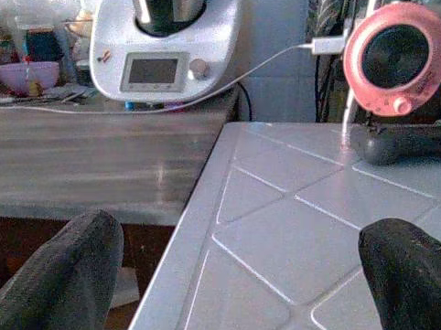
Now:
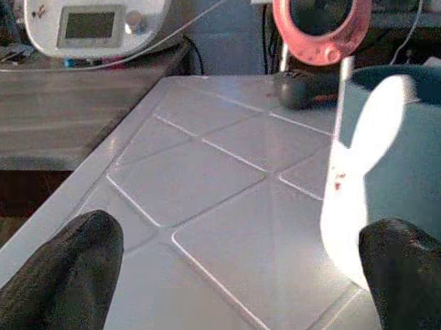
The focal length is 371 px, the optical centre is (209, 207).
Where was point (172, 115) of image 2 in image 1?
[252, 167]
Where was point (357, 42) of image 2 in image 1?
[428, 95]
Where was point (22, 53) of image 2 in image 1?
[82, 94]
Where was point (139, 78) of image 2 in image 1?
[202, 123]
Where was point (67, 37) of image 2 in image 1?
[130, 81]
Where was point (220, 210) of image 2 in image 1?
[349, 285]
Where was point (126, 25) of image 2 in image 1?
[190, 71]
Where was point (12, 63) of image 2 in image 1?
[73, 104]
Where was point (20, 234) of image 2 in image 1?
[147, 305]
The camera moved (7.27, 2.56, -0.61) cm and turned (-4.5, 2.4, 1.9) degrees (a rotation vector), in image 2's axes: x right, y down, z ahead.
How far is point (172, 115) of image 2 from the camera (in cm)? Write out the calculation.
Match in image 1: (252, 167)
Lens distortion: small
Corrected for the turn = (252, 167) rotated by (4.5, -2.4, -1.9) degrees = (235, 136)
Shift in x = 235 - 172 = 63 px
Pixels from centre = 235 - 209 = 26 px
Depth = (focal length * move right - pixels from centre * move ahead) / shift = (371 * 7.27 - 26 * (-0.61)) / 63 = (2697.17 - (-15.86)) / 63 = 2713.03 / 63 = 43.1 cm
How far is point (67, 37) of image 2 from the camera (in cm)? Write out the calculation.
Match in image 1: (130, 81)
Lens distortion: small
Corrected for the turn = (130, 81) rotated by (4.5, -2.4, -1.9) degrees = (106, 49)
Shift in x = 106 - 67 = 39 px
Pixels from centre = 106 - 209 = -103 px
Depth = (focal length * move right - pixels from centre * move ahead) / shift = (371 * 7.27 - (-103) * (-0.61)) / 39 = (2697.17 - 62.83) / 39 = 2634.34 / 39 = 67.5 cm
